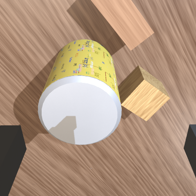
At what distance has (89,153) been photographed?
1.219ft

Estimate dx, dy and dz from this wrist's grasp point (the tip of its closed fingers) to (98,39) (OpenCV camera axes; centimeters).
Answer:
(-0.2, -8.5, 18.9)

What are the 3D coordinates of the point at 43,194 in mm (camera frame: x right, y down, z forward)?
(-100, 179, 424)

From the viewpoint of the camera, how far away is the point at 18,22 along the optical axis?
26.6 cm

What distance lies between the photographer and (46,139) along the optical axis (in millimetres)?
356

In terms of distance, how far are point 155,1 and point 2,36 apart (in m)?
0.183

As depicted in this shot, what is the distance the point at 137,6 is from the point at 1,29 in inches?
6.31

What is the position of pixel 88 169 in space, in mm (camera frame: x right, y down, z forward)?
(-16, 122, 390)

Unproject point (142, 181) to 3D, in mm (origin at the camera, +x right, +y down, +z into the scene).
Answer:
(79, 150, 408)

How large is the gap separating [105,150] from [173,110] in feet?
0.408

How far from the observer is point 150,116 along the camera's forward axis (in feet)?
0.931

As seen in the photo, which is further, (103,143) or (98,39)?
(103,143)

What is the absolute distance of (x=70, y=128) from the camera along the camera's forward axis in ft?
0.677

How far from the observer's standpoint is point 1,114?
33.1 cm

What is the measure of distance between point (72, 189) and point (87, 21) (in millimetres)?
300

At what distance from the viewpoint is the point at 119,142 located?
14.18 inches

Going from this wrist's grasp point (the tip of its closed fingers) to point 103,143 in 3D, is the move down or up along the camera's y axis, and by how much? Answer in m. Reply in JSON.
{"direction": "down", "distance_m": 0.057}

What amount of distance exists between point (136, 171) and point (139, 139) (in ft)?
0.242

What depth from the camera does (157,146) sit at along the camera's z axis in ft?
1.199

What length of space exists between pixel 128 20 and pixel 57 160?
0.834 ft

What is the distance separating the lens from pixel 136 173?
39.7 cm
